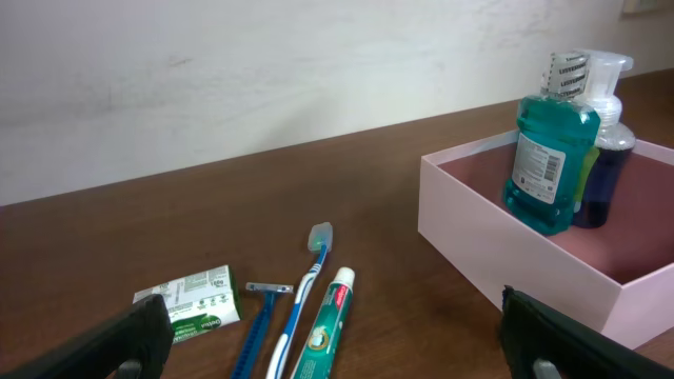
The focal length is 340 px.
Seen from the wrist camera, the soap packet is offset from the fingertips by twelve centimetres to the left.
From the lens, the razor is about thirty centimetres away.
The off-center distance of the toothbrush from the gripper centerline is three centimetres to the left.
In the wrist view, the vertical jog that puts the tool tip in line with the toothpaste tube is fourteen centimetres down.
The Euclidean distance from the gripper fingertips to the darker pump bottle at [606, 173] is thirty-five centimetres.
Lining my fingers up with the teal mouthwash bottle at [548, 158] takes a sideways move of twenty centimetres to the right.
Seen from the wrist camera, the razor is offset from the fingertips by six centimetres to the left.
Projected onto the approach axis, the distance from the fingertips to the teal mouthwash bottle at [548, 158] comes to twenty-three centimetres.
